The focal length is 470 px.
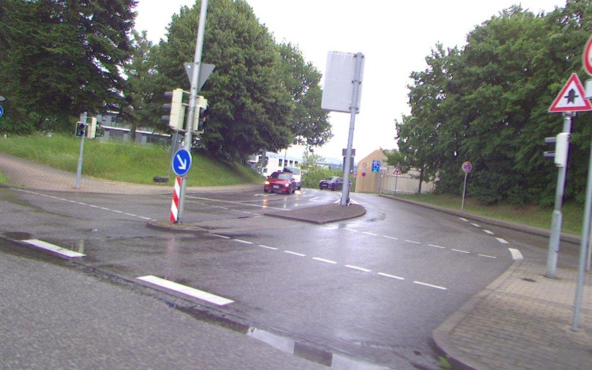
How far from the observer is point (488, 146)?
30.1 meters

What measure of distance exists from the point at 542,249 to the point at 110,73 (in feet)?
103

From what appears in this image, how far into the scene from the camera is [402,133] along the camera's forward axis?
44.1m

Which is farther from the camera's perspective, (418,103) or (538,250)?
(418,103)

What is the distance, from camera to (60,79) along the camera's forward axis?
37551 millimetres

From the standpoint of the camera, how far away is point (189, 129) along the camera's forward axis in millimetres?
44679

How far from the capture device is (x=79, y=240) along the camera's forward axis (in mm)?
8454

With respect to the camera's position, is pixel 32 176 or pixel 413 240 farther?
pixel 32 176

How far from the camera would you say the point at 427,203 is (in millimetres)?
36879

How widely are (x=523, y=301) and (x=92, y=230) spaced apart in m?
8.05

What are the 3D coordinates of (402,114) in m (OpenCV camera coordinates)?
(11.34, -7.19, 49.64)

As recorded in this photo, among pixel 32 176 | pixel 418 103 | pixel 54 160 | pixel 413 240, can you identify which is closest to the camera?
pixel 413 240

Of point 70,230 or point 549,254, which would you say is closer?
point 70,230

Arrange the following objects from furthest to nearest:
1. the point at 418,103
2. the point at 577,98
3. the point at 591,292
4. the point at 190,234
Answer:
the point at 418,103 > the point at 190,234 > the point at 577,98 > the point at 591,292

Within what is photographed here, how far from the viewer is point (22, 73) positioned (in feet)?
116

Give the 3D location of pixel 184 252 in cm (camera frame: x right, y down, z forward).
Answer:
(-197, 115, 841)

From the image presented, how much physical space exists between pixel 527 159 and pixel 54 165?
2750 centimetres

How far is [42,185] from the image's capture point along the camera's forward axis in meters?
20.2

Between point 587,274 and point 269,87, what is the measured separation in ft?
97.2

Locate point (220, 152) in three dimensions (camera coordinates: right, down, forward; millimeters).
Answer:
(-6305, -2669, 39577)

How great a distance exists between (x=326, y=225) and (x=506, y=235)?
26.4ft

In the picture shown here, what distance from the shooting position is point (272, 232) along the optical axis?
12.2 metres

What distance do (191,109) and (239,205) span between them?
16633mm
